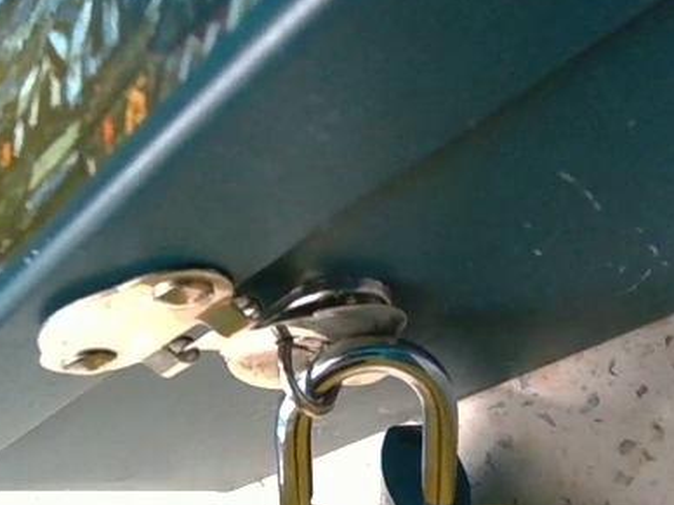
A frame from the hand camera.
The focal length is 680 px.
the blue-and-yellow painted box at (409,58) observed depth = 42 mm
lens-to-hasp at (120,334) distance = 62 mm
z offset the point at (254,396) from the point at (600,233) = 30 mm
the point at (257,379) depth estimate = 82 mm
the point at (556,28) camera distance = 41 mm
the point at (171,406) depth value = 95 mm
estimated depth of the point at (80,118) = 56 mm
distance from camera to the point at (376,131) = 47 mm
